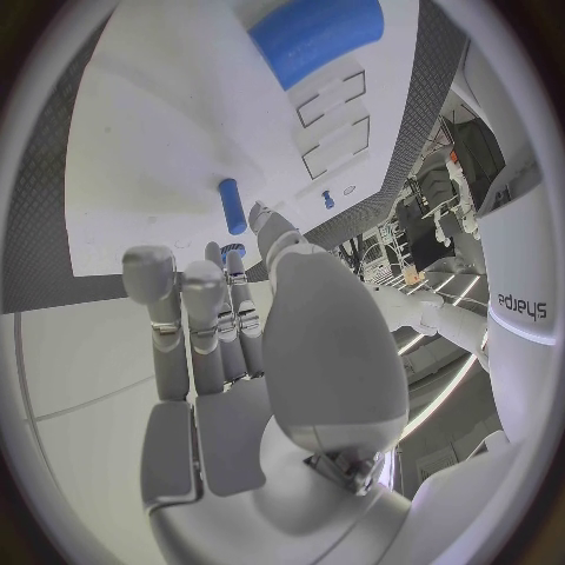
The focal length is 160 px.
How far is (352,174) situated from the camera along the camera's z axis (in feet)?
0.652

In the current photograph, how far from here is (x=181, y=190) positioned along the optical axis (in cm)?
11.7

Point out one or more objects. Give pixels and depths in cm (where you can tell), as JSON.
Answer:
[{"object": "board", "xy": [140, 154]}, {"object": "peg", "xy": [231, 206], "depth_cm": 12.7}]

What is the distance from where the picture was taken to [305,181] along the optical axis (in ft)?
0.596

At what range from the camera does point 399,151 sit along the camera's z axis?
0.172 meters

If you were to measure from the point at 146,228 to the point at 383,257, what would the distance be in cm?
259.6

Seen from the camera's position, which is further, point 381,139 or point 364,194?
point 364,194

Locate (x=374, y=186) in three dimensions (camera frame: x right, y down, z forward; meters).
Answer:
(0.196, -0.151, 0.259)

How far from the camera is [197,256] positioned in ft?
0.824

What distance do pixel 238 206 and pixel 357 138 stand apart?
14.2cm

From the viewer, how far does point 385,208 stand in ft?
1.412

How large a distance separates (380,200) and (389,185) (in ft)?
0.252

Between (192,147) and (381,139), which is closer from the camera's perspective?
(192,147)

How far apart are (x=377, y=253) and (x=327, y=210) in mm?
2340

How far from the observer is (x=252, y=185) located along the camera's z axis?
6.15 inches

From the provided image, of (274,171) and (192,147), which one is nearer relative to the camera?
(192,147)

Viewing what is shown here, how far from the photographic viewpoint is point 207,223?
0.185 metres

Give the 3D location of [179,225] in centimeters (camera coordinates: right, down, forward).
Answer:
(-11.2, -5.2, 15.9)
